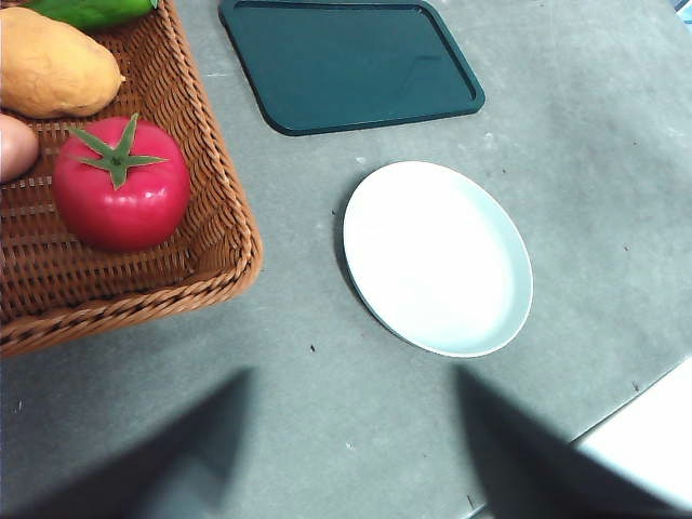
**Is the wicker basket near (222, 233) more distant from the camera than 19 centimeters? True or false?**
true

**Give the 3D distance separating the spot at (534, 340) and the tomato near (121, 198). Measure in centimetres. Roughly is fine.**
36

**distance the spot at (367, 84) and the wicker basket near (222, 233)
Measure in centimetres. Roughly is fine.**
26

**is the spot at (460, 197) behind the tomato near (121, 198) depth-wise
True or false?**
true

